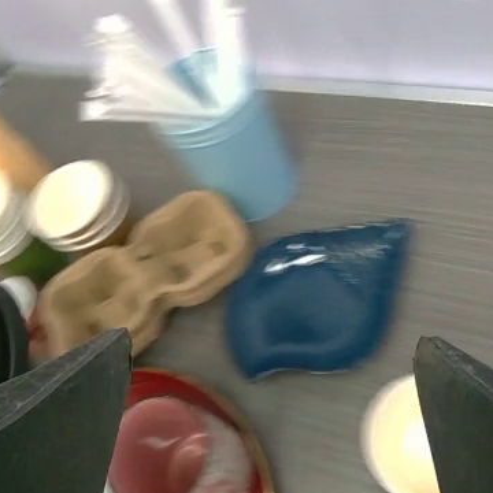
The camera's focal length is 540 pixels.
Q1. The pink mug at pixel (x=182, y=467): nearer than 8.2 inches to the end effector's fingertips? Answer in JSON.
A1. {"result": false}

